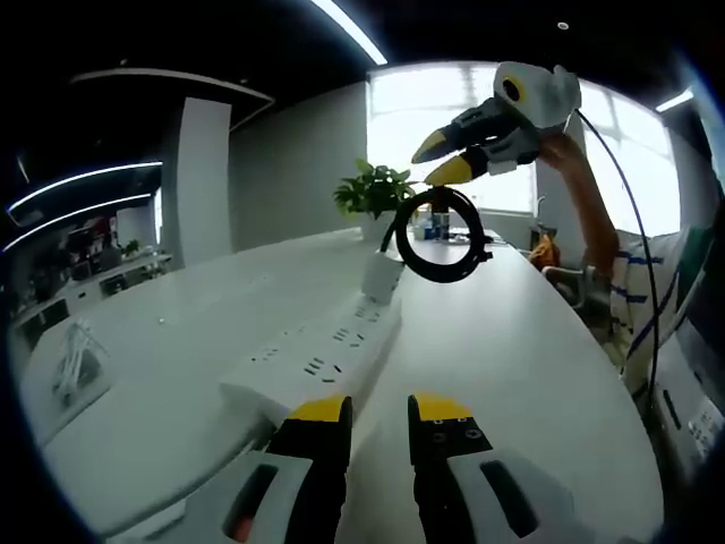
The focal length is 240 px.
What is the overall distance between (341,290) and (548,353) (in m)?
0.33

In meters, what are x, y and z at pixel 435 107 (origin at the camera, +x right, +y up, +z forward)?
(0.720, 1.990, 2.135)

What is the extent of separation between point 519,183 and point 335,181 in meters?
2.16

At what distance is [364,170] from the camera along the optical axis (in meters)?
1.04

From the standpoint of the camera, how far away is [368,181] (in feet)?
3.38

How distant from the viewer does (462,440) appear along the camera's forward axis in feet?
0.22

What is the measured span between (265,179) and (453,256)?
11.295 ft

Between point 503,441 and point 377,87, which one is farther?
point 377,87

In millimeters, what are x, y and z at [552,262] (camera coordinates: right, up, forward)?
(1044, 107, 1098)

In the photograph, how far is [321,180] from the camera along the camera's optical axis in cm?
286.5

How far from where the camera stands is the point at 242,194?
3346mm

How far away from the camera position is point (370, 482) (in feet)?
0.30

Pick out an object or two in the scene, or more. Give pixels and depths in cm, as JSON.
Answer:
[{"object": "desk", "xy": [532, 374], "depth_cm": 16.1}, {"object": "white charger", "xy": [378, 277], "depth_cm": 27.2}, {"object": "white power strip", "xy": [330, 351], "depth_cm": 18.6}]

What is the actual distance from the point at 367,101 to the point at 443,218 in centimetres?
253.5

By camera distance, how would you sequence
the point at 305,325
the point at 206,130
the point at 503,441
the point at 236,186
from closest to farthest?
1. the point at 503,441
2. the point at 305,325
3. the point at 206,130
4. the point at 236,186

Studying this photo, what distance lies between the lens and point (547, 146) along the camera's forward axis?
18.6 centimetres

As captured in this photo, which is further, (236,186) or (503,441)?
(236,186)

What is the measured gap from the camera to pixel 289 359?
0.17 metres
